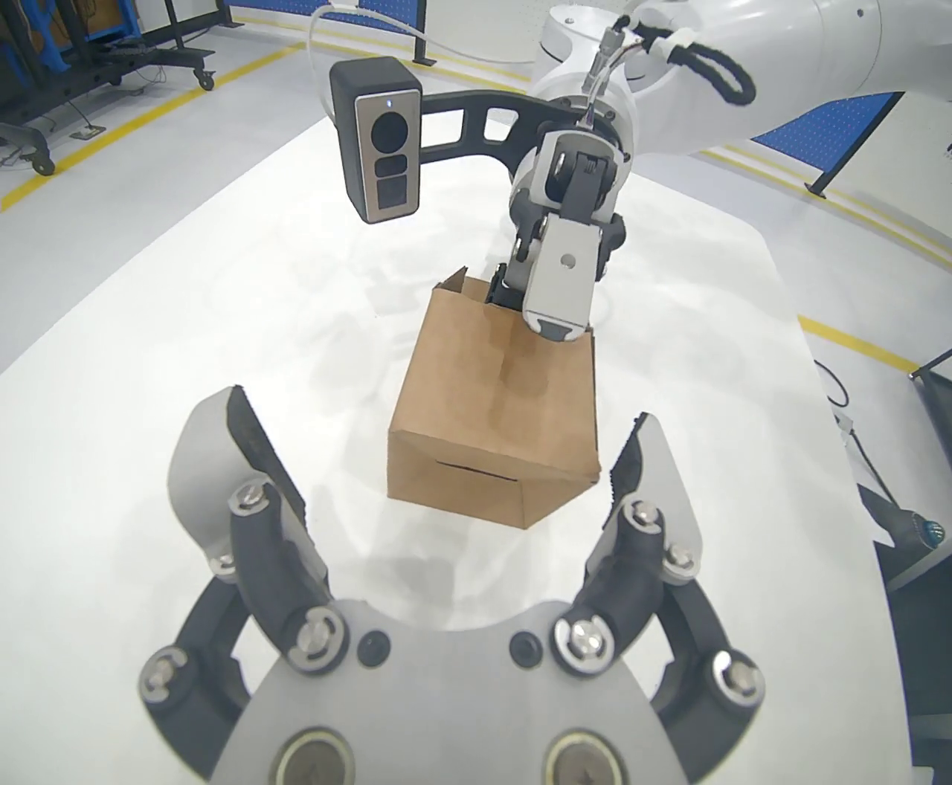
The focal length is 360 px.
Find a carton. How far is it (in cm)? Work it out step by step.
Location: (494, 394)
Opposite edges: (405, 378), (596, 424)
Apparent size = sqrt((596 - 405)^2 + (424 - 378)^2) = 196 px
Actual size ≈ 8.1 cm
Depth = focal length * actual size / apparent size = 360 * 8.1 / 196 = 14.9 cm
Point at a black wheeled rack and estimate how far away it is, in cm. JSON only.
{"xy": [111, 58], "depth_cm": 140.2}
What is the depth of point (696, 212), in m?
0.474
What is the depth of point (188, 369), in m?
0.209
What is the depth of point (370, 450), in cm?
20.5
